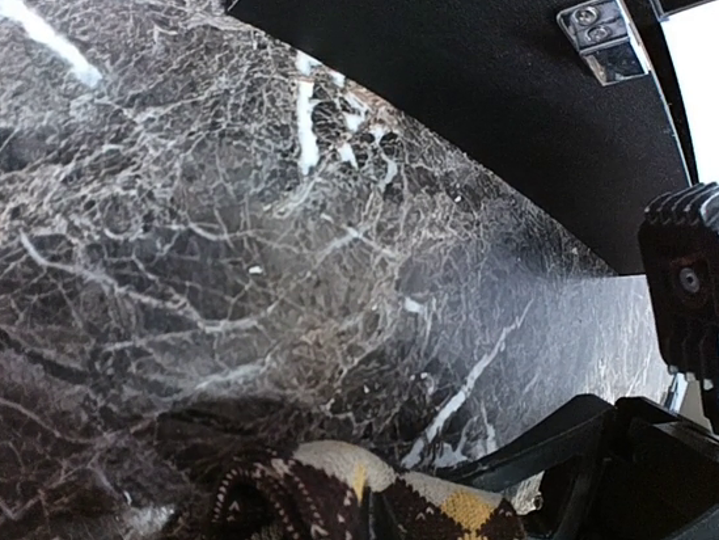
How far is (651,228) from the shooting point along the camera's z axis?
0.11 m

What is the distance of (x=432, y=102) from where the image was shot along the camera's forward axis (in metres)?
0.13

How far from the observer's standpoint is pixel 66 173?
7.0cm

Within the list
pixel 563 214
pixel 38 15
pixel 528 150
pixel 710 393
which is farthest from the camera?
pixel 563 214

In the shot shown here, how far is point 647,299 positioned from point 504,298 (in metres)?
0.35

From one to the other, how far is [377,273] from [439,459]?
0.222 ft

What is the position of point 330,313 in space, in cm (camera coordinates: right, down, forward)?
(-0.7, 1.1, 11.2)

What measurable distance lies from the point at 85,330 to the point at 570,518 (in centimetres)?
16.5

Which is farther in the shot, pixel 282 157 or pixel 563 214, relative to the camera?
pixel 563 214

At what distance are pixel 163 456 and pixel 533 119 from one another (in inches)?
5.43

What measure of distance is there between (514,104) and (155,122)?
0.330 ft

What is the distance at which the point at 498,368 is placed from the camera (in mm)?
170

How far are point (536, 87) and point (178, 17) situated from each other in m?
0.10

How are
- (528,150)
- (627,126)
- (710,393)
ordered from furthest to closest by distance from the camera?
(528,150) → (627,126) → (710,393)

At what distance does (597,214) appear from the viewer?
205mm

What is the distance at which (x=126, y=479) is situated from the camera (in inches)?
2.85

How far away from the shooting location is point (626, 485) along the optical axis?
127 millimetres

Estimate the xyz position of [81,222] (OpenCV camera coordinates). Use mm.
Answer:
(-51, -9, 72)

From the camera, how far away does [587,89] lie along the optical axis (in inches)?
4.33

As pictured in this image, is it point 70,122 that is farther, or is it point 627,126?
point 627,126

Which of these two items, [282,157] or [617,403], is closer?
[282,157]

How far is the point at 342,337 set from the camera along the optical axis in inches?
4.49

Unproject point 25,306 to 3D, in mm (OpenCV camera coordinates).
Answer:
(-58, 6, 63)
